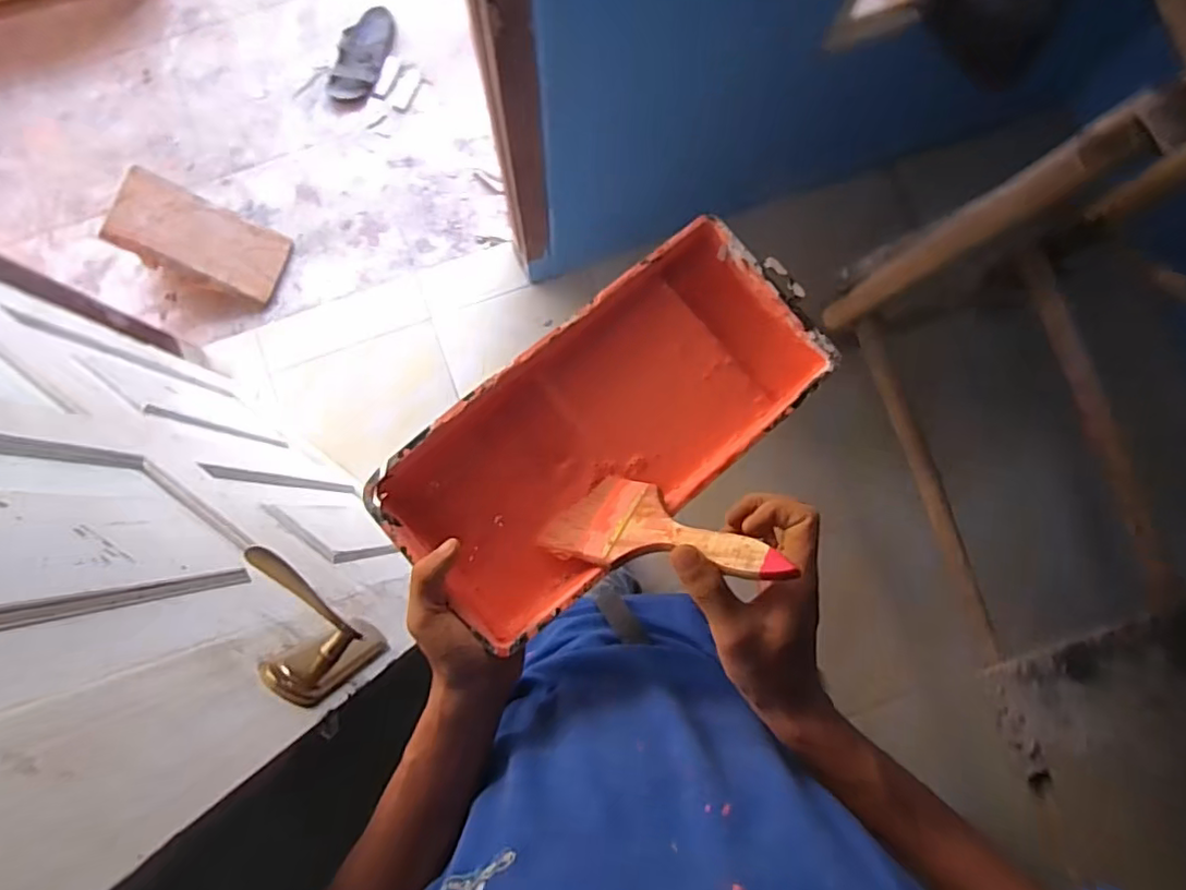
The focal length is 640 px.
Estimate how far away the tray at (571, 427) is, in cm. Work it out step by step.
Edge pixels: (413, 564), (768, 260)
Real span across the view ≈ 34.6 cm
Apparent span = √((768 − 413)² + (564 − 260)²) = 467 px
Distance from the camera = focal length × real span ÷ apparent span = 640 × 34.6 ÷ 467 = 47.4 cm
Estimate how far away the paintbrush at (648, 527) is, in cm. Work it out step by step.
Edge pixels: (539, 545), (794, 564)
Real span across the view ≈ 17.2 cm
Apparent span = √((794 − 539)² + (564 − 545)²) = 256 px
Distance from the camera = focal length × real span ÷ apparent span = 640 × 17.2 ÷ 256 = 43.0 cm
